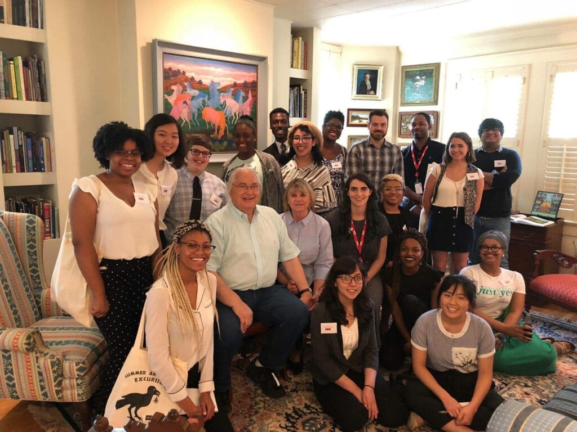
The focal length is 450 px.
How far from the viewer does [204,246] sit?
2.12 metres

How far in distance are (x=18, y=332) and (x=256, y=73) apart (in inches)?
126

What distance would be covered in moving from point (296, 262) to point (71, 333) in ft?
4.41

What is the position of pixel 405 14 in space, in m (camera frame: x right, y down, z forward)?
(1.21, -2.08, 4.59)

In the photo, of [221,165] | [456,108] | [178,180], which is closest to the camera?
[178,180]

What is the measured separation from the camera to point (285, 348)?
2.67 metres

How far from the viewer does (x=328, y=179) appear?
11.3 ft

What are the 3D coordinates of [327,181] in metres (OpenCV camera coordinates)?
(0.30, -0.27, 3.43)

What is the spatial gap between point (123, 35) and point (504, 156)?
3511 mm

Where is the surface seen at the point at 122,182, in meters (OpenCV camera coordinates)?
(-0.82, -0.16, 2.19)

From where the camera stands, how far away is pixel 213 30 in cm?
405

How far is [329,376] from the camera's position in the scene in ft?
7.93

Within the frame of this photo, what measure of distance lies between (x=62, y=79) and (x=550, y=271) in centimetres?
503

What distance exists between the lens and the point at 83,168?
365cm

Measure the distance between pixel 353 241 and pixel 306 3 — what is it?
247 cm

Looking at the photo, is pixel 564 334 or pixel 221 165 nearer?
pixel 564 334

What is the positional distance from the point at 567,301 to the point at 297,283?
2.21 m

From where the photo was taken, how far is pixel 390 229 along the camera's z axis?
323 cm

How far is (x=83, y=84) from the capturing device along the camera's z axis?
359cm

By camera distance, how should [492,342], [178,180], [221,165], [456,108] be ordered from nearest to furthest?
[492,342] → [178,180] → [221,165] → [456,108]

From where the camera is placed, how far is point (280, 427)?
239 cm

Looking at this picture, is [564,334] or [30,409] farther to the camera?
[564,334]

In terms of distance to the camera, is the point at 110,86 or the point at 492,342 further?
the point at 110,86
